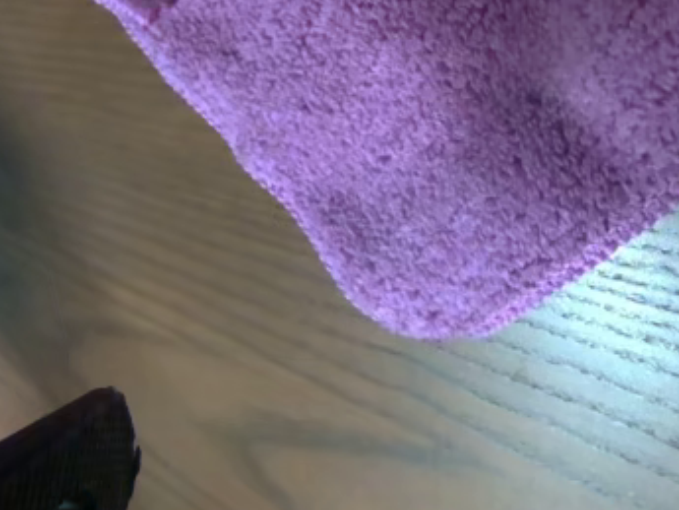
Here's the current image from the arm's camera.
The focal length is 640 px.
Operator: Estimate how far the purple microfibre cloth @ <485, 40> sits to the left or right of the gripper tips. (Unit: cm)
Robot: Right: 1.2 centimeters.
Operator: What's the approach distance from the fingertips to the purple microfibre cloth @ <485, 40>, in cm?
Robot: About 4.6 centimeters.
